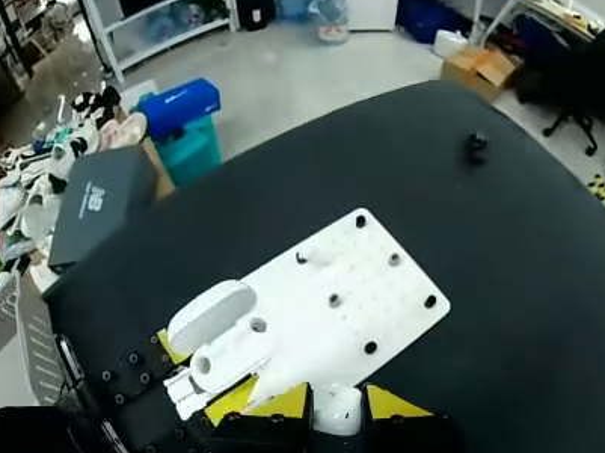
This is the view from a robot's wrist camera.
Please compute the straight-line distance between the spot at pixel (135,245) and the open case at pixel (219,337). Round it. around 0.32 meters
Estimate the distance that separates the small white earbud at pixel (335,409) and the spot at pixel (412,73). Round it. around 2.33 meters
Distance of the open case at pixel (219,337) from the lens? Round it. around 0.14 meters
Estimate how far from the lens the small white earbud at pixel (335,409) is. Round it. around 0.10 meters
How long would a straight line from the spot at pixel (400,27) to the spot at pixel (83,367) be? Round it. around 3.20 meters
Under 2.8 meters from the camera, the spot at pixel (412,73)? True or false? true
